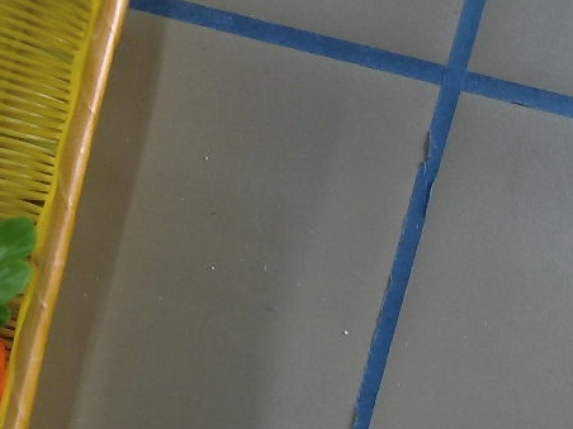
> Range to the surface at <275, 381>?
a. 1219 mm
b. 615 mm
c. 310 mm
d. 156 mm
c
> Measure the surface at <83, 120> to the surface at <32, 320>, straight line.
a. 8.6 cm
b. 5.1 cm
a
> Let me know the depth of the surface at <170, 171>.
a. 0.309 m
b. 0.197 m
a
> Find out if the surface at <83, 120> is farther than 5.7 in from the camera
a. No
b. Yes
b
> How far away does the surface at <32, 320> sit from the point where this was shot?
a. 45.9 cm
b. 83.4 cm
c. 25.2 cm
c
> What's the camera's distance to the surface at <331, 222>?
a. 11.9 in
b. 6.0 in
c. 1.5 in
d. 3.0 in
a
